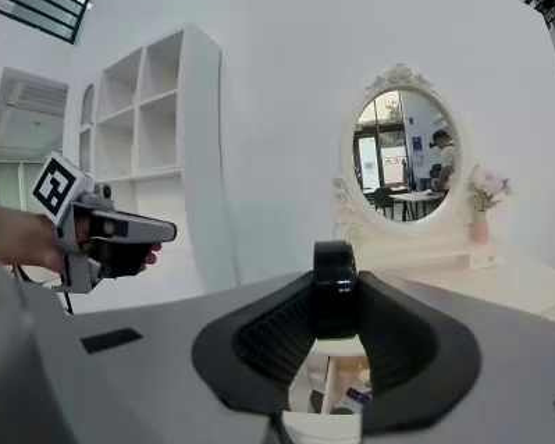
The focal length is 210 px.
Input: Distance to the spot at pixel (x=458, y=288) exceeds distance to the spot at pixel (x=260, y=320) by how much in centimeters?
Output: 46.2 cm
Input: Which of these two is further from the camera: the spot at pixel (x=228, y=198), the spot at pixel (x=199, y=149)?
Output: The spot at pixel (x=228, y=198)
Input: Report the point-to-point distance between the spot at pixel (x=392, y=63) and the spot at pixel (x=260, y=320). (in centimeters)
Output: 96.8 cm
